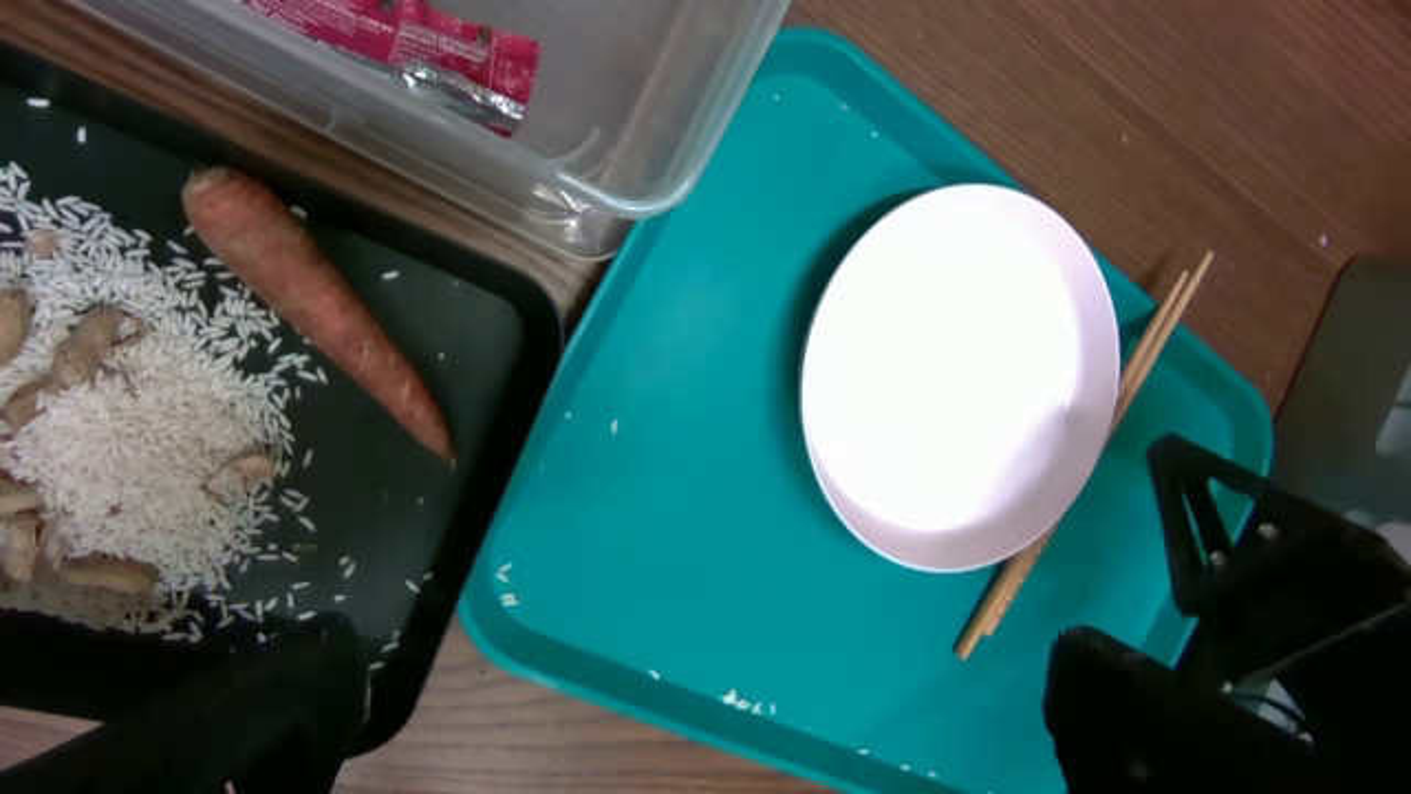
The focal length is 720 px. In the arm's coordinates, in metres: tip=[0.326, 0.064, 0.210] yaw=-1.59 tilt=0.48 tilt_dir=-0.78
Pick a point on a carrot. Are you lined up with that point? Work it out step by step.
Carrot: at (252, 232)
Where the gripper would land: (533, 425)
Gap right in the image ≈ -0.091 m
Gap up in the image ≈ 0.069 m
Image right, in the arm's axes = (cos(yaw), sin(yaw)) = (cos(-1.59), sin(-1.59)) = (-0.019, -1.000)
Image up, in the arm's axes = (-sin(yaw), cos(yaw)) = (1.000, -0.019)
Move = gap right × image right + gap up × image up = -0.091 × (-0.019, -1.000) + 0.069 × (1.000, -0.019) = (0.071, 0.090) m
Goal = tip + move = (0.326, 0.064) + (0.071, 0.090) = (0.397, 0.154) m
Distance to move = √(0.071² + 0.090²) = 0.115 m
Lined up (within 0.02 m)? 0.115 ≥ 0.02, so no
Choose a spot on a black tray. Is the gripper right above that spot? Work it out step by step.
Black tray: at (404, 510)
Where the gripper would land: (533, 425)
Gap right in the image ≈ -0.049 m
Gap up in the image ≈ -0.034 m
Image right, in the arm's axes = (cos(yaw), sin(yaw)) = (cos(-1.59), sin(-1.59)) = (-0.019, -1.000)
Image up, in the arm's axes = (-sin(yaw), cos(yaw)) = (1.000, -0.019)
Move = gap right × image right + gap up × image up = -0.049 × (-0.019, -1.000) + (-0.034) × (1.000, -0.019) = (-0.033, 0.050) m
Goal = tip + move = (0.326, 0.064) + (-0.033, 0.050) = (0.293, 0.114) m
Distance to move = √((-0.033)² + 0.050²) = 0.060 m
Lined up (within 0.02 m)? 0.060 ≥ 0.02, so no
